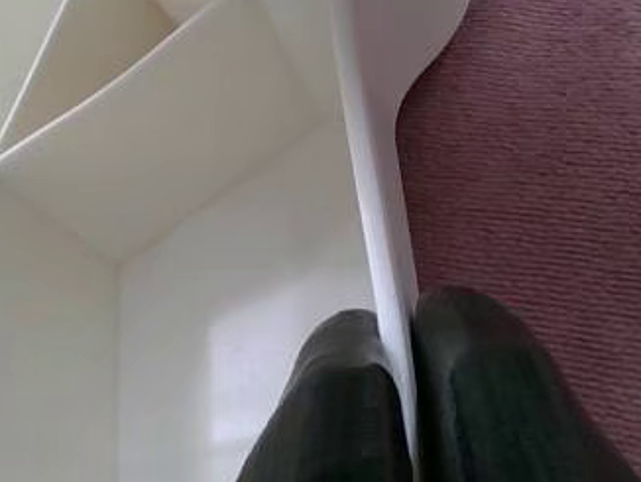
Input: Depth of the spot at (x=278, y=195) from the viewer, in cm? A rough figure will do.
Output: The estimated depth of the spot at (x=278, y=195) from the camera is 15 cm.
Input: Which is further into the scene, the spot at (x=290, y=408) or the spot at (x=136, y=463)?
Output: Of the pair the spot at (x=290, y=408) and the spot at (x=136, y=463), the one farther out is the spot at (x=136, y=463).
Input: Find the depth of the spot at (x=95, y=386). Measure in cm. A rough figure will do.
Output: The camera sees the spot at (x=95, y=386) at a depth of 14 cm.
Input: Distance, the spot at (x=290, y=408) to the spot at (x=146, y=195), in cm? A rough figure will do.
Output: In the real scene, the spot at (x=290, y=408) and the spot at (x=146, y=195) are separated by 9 cm, point to point.
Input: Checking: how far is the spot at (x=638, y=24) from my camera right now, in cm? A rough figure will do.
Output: The range from the camera to the spot at (x=638, y=24) is 14 cm.
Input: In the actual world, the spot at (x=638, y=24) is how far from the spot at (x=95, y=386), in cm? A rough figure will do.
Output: The distance separating the spot at (x=638, y=24) and the spot at (x=95, y=386) is roughly 12 cm.
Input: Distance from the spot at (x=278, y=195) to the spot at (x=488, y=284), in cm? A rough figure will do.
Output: The 3D distance between the spot at (x=488, y=284) and the spot at (x=278, y=195) comes to 5 cm.
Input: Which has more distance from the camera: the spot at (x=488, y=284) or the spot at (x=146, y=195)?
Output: Of the spot at (x=146, y=195) and the spot at (x=488, y=284), the one with the larger depth is the spot at (x=146, y=195).
